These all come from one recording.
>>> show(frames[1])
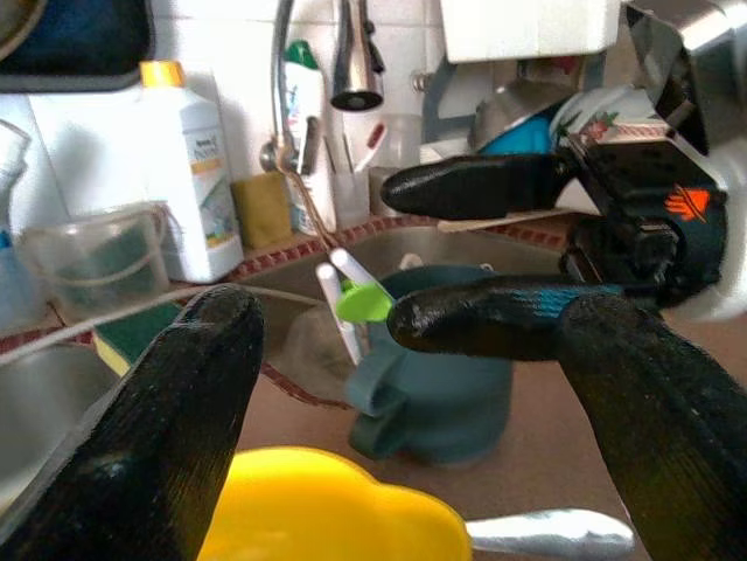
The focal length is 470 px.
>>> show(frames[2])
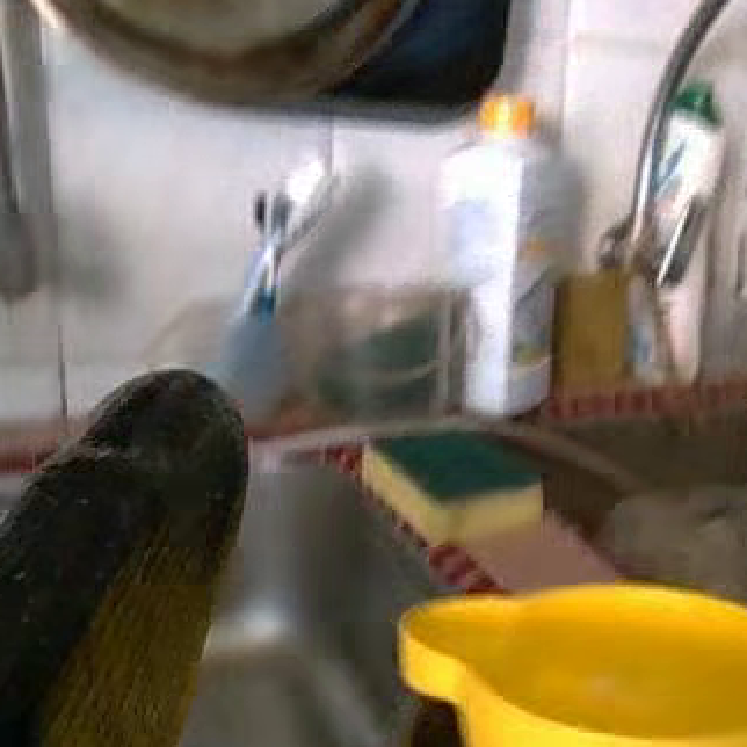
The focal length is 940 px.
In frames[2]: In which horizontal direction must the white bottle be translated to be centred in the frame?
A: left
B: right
A
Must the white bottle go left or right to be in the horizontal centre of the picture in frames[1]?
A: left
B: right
B
